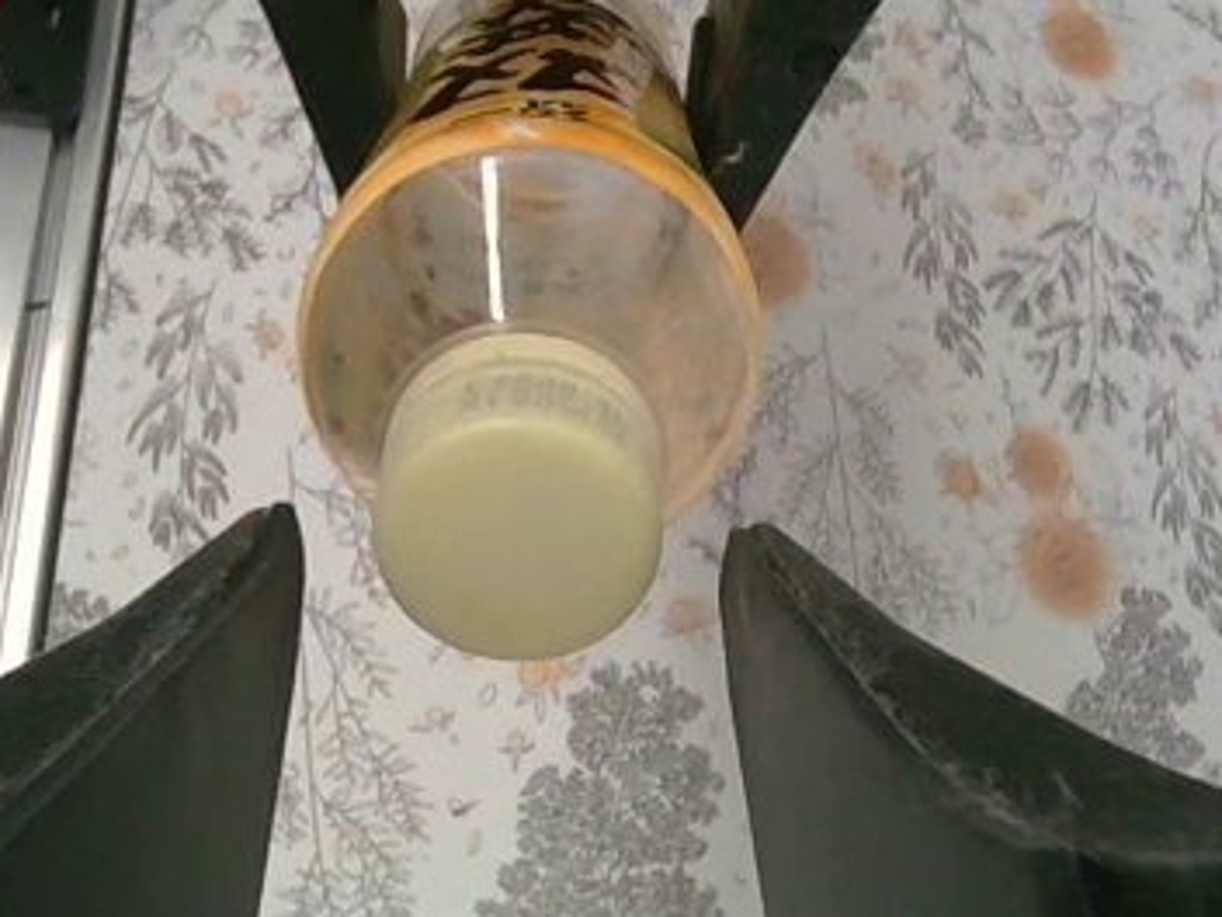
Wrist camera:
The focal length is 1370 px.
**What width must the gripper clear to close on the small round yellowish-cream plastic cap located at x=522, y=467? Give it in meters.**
0.028

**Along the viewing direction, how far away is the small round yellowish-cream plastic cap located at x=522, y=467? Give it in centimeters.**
13.4

